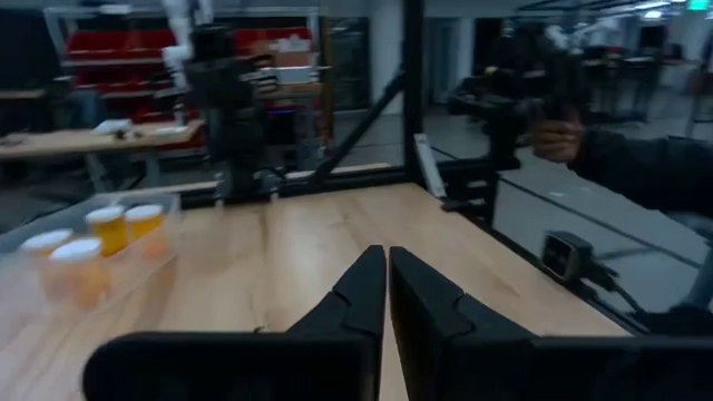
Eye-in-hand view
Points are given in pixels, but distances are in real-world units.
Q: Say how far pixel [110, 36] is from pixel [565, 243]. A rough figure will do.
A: 4373 mm
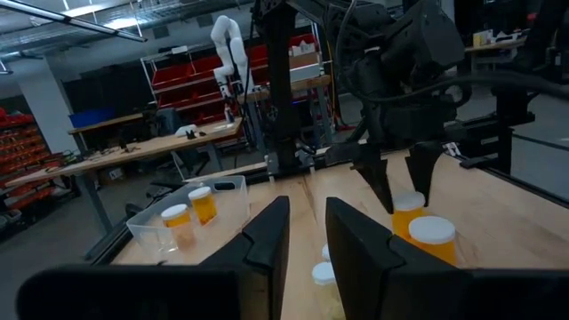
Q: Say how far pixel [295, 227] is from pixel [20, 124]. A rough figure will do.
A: 4613 mm
